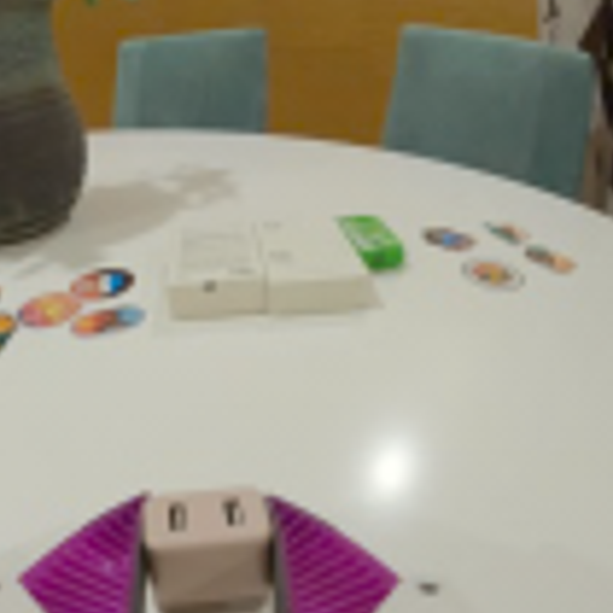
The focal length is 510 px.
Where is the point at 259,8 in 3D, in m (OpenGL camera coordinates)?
(-0.170, 1.462, -2.206)

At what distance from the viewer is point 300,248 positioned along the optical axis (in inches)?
16.03

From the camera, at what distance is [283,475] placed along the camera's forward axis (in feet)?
0.80

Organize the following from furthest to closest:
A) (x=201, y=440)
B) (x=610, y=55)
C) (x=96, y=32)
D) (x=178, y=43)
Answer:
(x=96, y=32) → (x=178, y=43) → (x=610, y=55) → (x=201, y=440)

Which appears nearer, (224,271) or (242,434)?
(242,434)

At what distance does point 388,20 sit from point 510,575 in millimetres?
2417

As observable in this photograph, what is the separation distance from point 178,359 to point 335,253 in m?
0.15

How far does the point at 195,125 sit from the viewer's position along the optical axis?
1321mm

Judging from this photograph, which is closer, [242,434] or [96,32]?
[242,434]

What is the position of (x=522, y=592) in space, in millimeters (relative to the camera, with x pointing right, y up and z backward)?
(100, -121, -181)

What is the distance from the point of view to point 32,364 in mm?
309

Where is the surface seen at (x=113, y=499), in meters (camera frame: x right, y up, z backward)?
(-0.090, -0.094, -0.221)

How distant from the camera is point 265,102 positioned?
130.0cm

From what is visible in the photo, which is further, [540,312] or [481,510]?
[540,312]

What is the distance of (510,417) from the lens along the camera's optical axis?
279mm

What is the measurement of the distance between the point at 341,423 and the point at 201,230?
235mm

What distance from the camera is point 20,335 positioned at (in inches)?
13.35

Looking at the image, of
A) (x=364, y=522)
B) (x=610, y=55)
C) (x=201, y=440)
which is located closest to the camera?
(x=364, y=522)

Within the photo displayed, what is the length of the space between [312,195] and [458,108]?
647 mm

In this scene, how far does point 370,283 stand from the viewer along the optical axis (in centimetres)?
37.7

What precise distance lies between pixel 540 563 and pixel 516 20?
234.5 centimetres

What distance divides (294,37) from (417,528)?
97.59 inches

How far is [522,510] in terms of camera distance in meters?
0.22
